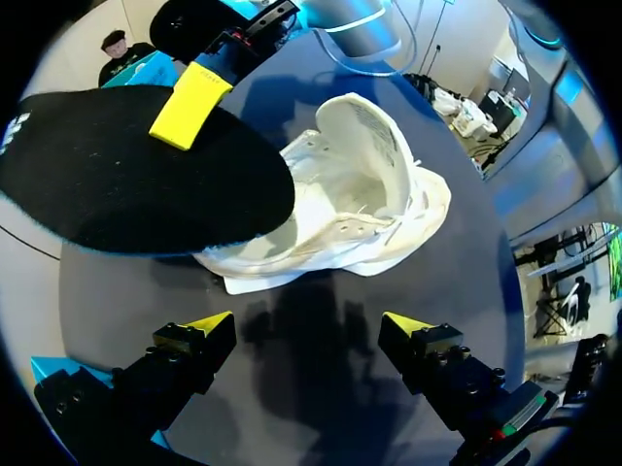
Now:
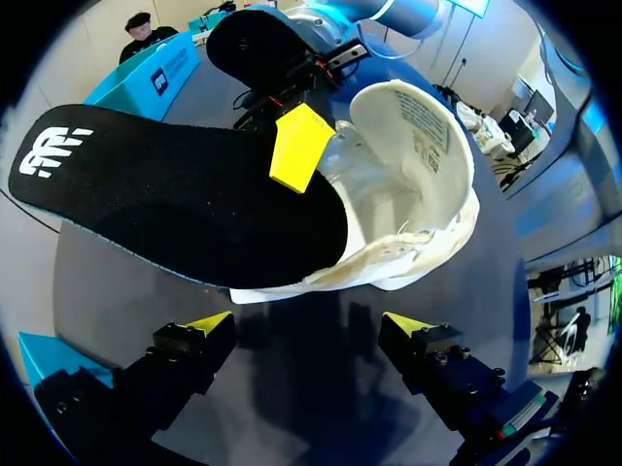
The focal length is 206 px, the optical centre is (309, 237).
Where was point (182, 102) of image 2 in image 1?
hidden
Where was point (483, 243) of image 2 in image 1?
[461, 226]
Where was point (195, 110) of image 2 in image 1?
hidden
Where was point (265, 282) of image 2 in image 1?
moved
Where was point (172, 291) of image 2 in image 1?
[171, 300]
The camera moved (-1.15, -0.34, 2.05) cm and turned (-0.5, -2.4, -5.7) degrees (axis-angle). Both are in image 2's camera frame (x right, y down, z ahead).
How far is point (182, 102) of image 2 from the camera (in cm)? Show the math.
Match in image 1: hidden, so can't triangulate
Depth ≈ 30.5 cm
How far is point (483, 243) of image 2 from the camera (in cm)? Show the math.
Match in image 1: (461, 226)
Lens distortion: too large to triangulate
Depth ≈ 21.7 cm
